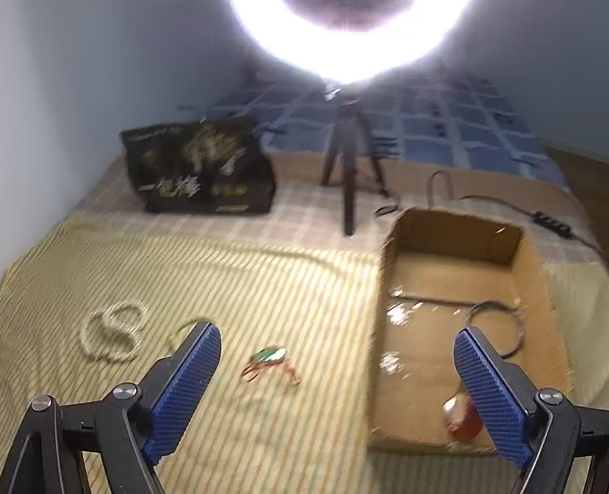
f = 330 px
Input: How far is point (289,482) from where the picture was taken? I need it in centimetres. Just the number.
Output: 22.3
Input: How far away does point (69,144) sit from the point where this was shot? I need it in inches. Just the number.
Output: 20.4
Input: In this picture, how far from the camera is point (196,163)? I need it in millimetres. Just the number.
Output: 458
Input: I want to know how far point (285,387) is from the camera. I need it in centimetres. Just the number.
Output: 29.0
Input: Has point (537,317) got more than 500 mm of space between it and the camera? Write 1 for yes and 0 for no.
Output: 0
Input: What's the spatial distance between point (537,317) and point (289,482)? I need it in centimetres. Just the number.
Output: 28.9
